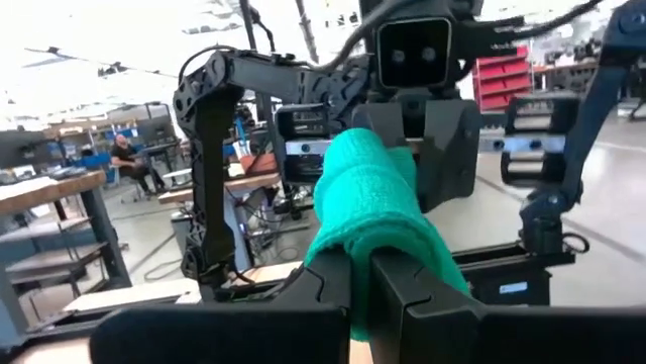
point x=217, y=290 or point x=614, y=183 in front ... point x=217, y=290
point x=323, y=87 or point x=296, y=207 in front ... point x=323, y=87
estimated depth of point x=237, y=216 ... 217 centimeters
point x=625, y=259 observed depth ... 179 centimeters
point x=18, y=254 camera distance ... 167 centimeters
d(point x=237, y=216, point x=323, y=87) ... 197 centimeters
